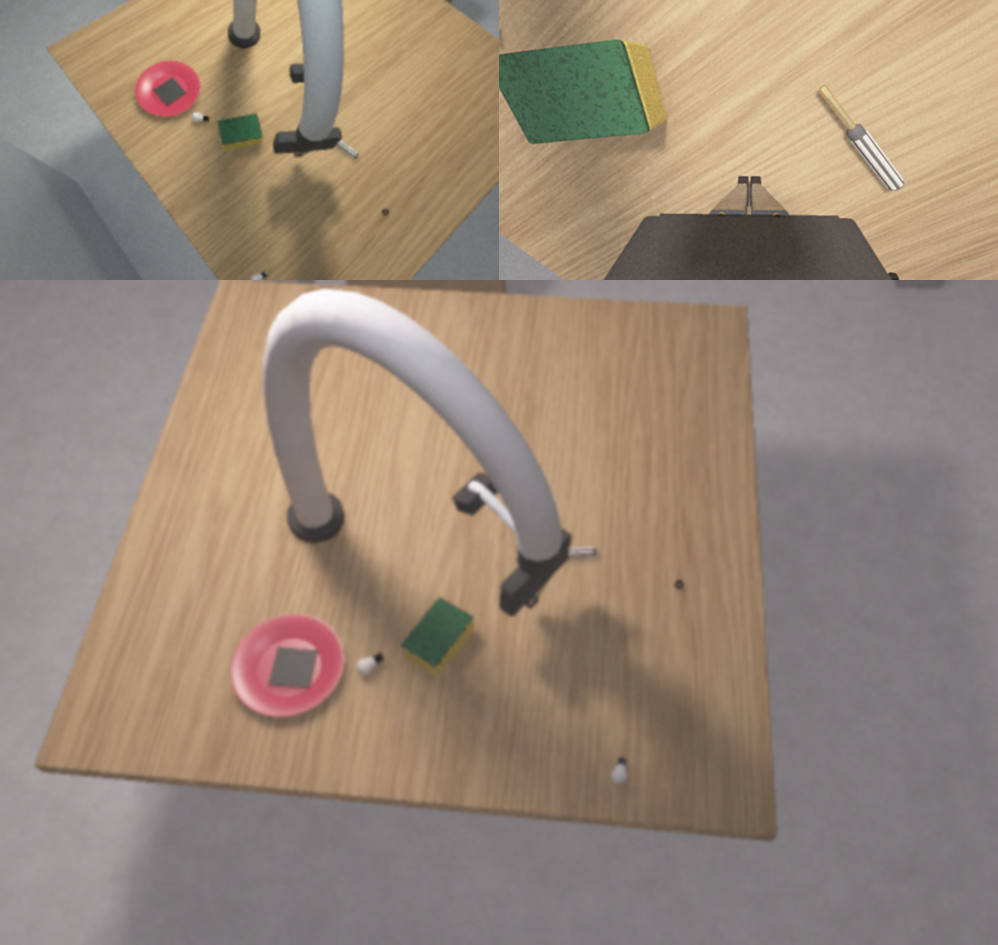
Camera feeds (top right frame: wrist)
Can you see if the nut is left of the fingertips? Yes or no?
No
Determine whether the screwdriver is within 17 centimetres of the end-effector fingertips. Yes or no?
Yes
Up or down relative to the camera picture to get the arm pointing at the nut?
Down
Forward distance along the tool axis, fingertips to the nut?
1.0 centimetres
